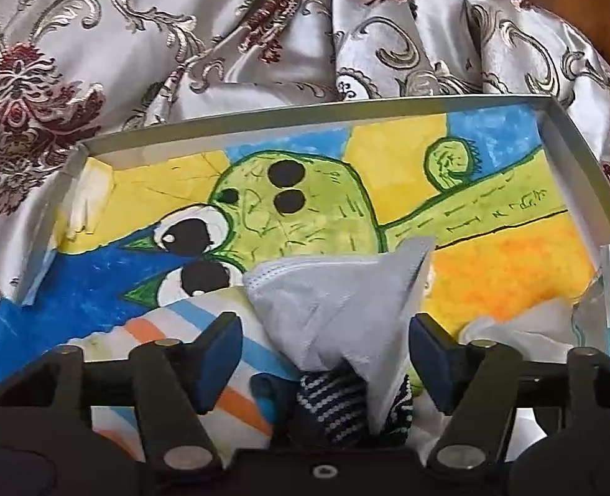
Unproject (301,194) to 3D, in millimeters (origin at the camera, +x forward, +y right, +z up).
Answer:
(300, -2, 34)

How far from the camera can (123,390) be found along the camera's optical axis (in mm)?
96

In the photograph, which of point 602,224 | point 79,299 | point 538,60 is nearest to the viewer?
point 602,224

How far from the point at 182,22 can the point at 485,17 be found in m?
0.28

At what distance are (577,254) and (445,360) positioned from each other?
19.1 centimetres

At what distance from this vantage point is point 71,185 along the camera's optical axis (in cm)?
30.2

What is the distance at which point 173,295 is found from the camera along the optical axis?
27.0 cm

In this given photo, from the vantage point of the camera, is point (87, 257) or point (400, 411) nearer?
point (400, 411)

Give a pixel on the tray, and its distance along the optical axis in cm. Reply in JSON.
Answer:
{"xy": [578, 162], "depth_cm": 26.2}

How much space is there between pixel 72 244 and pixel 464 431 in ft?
0.96

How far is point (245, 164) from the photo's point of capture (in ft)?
1.04

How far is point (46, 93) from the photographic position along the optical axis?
1.075 feet

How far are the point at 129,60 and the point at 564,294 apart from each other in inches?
15.08

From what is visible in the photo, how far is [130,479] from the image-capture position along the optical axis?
0.171 ft

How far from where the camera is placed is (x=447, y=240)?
0.881 feet

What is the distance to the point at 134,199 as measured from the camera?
0.32 m

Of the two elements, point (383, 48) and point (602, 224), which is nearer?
point (602, 224)

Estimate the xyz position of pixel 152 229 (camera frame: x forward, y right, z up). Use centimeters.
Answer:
(30.1, -10.2, 1.1)
